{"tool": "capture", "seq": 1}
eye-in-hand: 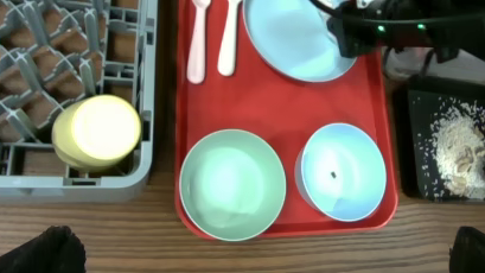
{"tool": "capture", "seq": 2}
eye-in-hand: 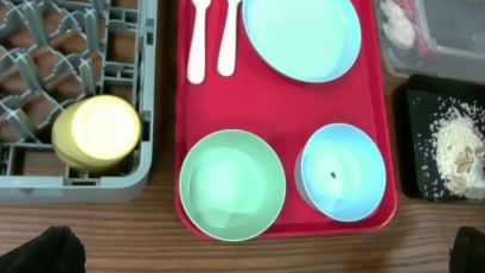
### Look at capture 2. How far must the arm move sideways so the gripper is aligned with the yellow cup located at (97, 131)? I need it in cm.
Left 14 cm.

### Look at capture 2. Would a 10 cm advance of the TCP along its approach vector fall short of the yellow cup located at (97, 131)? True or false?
True.

